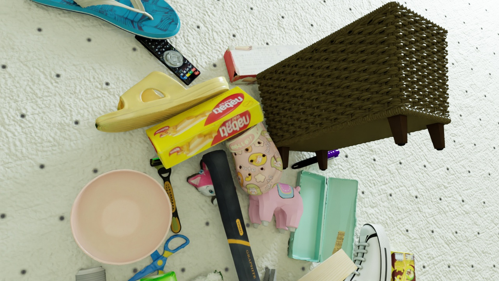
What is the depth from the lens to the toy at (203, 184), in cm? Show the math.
Edge pixels: (186, 178), (214, 203)
Actual span across the view ≈ 7.2 cm
Apparent span = √((214 − 186)² + (203 − 178)²) = 38 px
Focal length ≈ 360 px
Distance from the camera = focal length × actual span ÷ apparent span = 360 × 7.2 ÷ 38 = 68.2 cm
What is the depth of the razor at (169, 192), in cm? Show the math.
Edge pixels: (155, 157), (179, 232)
Actual span across the view ≈ 14.4 cm
Apparent span = √((179 − 155)² + (232 − 157)²) = 79 px
Distance from the camera = focal length × actual span ÷ apparent span = 360 × 14.4 ÷ 79 = 65.6 cm
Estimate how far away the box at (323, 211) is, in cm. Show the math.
Edge pixels: (316, 173), (316, 262)
Actual span across the view ≈ 18.7 cm
Apparent span = 262 − 173 = 89 px
Distance from the camera = focal length × actual span ÷ apparent span = 360 × 18.7 ÷ 89 = 75.6 cm
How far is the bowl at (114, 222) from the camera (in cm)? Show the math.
Edge pixels: (70, 218), (171, 218)
Actual span across the view ≈ 16.8 cm
Apparent span = 171 − 70 = 101 px
Distance from the camera = focal length × actual span ÷ apparent span = 360 × 16.8 ÷ 101 = 59.9 cm
